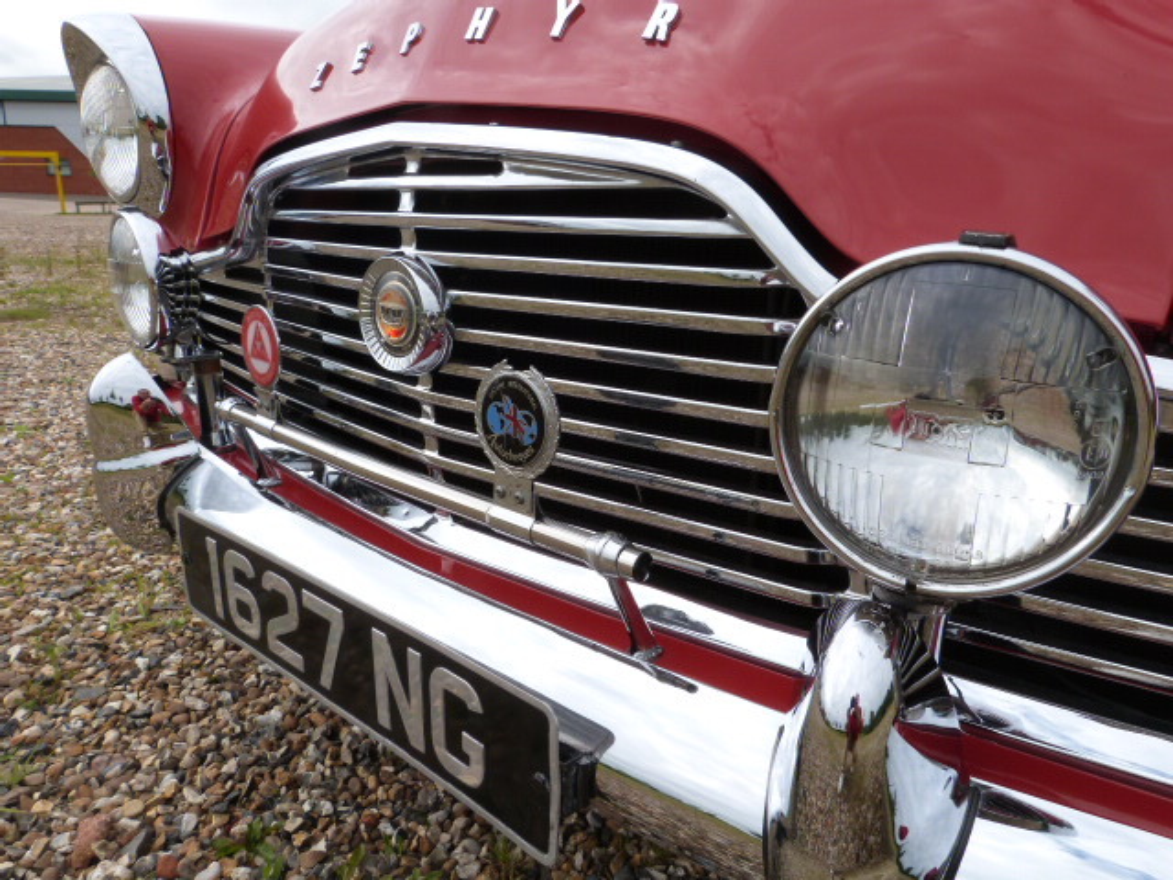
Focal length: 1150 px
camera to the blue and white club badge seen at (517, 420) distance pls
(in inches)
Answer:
31.9 in, roughly.
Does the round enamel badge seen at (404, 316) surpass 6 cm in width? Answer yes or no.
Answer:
Yes.
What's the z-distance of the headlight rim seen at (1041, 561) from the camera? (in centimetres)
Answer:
Close to 56.8 cm.
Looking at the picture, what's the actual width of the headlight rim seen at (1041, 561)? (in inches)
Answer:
About 7.3 in, judging by the image.
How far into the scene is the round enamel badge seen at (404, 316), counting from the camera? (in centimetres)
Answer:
Somewhere near 85.0 cm.
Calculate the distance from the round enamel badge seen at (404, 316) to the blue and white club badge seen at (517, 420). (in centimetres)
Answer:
The distance is about 12.2 cm.
